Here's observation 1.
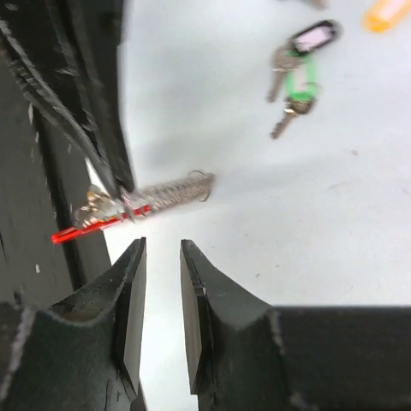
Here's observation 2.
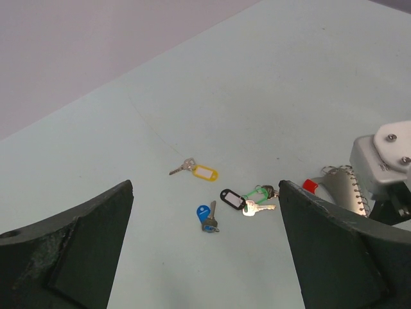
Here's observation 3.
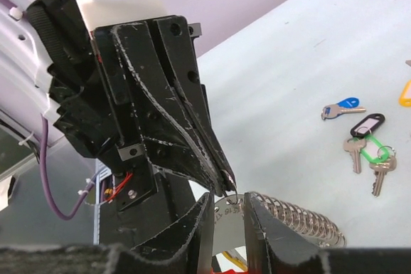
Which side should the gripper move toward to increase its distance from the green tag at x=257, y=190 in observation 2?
left
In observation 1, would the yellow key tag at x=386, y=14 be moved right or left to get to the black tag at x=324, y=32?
left
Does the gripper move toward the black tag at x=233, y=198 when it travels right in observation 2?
yes
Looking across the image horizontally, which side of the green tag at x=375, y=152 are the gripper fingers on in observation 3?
left
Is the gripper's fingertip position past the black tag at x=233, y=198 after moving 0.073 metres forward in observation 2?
no
